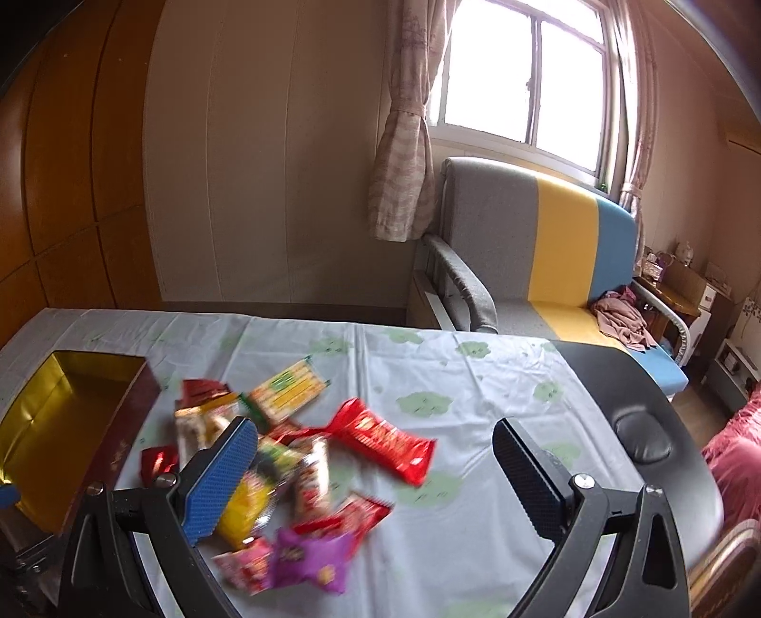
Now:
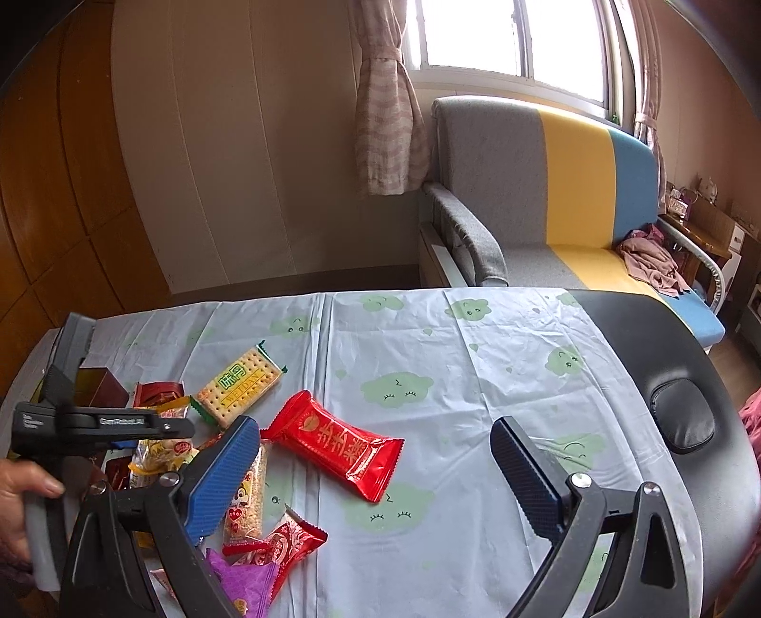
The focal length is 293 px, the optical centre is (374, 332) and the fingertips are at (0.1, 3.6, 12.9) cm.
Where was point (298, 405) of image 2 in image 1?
[352, 409]
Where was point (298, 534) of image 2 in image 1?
[367, 508]
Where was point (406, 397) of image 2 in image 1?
[432, 410]
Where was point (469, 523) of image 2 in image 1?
[490, 500]
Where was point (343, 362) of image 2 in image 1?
[379, 380]
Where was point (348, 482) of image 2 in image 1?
[396, 470]
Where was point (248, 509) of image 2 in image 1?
[320, 491]
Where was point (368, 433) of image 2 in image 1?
[409, 434]
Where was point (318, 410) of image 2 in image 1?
[371, 414]
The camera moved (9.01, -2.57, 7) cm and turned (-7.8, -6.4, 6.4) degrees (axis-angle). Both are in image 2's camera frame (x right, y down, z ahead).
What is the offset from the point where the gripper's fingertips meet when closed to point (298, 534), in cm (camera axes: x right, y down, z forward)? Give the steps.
Match in image 1: (367, 508)
Lens distortion: too large to triangulate
Depth by eye: about 17.2 cm
Right of the camera: about -5.5 cm
Down from the camera: about 14.8 cm
Offset = (right, down, depth) - fingertips = (-5.5, 14.8, 17.2) - (0.1, 3.6, 12.9) = (-5.6, 11.2, 4.3) cm
Between the fingers? no
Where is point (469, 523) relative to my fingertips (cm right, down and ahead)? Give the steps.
Match in image 1: (490, 500)
Lens distortion: noticeable, but triangulation still works here
With the camera's turn undone = (490, 500) rotated by (7.8, 6.4, -6.4) degrees = (537, 443)
Shift in y = 443 - 523 = -80 px
Pixels from centre = 443 - 332 = 111 px
Depth = (focal length * move down - pixels from centre * move ahead) / shift = (293 * (-2.57) - 111 * 7) / (-80) = (-753.01 - 777) / (-80) = -1530.01 / (-80) = 19.1 cm
Right of the camera: about 7.7 cm
Down from the camera: about 15.5 cm
Offset = (right, down, depth) - fingertips = (7.7, 15.5, 19.1) - (0.1, 3.6, 12.9) = (7.6, 11.9, 6.2) cm
Between the fingers? no
